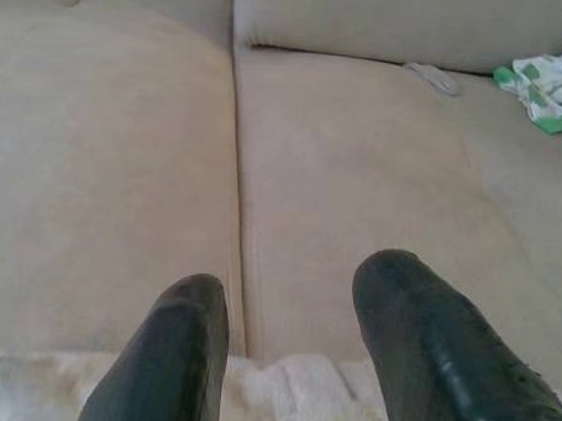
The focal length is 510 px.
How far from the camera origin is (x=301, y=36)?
0.84m

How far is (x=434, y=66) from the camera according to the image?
2.902ft

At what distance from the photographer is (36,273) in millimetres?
374

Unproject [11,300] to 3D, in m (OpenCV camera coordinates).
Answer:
(-0.198, 0.066, 0.351)

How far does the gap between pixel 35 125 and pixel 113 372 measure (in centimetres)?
52.5

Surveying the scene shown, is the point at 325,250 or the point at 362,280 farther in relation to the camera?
the point at 325,250

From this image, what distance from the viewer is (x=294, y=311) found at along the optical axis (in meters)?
0.43

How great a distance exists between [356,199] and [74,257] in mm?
299

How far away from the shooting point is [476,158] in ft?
2.21

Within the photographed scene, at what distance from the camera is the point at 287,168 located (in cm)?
58.7

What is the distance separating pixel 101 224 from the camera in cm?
43.1

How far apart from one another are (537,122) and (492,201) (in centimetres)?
28.4

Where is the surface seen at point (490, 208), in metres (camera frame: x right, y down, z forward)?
(0.239, -0.002, 0.583)

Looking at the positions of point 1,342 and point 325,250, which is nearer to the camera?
point 1,342

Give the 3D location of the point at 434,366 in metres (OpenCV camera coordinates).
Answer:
(0.020, 0.021, 0.067)

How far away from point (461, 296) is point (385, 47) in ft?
2.77

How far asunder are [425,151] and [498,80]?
0.32 m

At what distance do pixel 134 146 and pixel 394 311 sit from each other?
1.611 feet

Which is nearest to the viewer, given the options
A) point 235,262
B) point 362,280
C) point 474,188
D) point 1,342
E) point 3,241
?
point 362,280

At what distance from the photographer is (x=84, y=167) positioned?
0.48 meters

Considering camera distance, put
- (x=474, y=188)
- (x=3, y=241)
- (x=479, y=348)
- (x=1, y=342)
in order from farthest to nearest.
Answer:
(x=474, y=188)
(x=3, y=241)
(x=1, y=342)
(x=479, y=348)

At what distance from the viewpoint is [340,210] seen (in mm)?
535

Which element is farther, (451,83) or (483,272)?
(451,83)
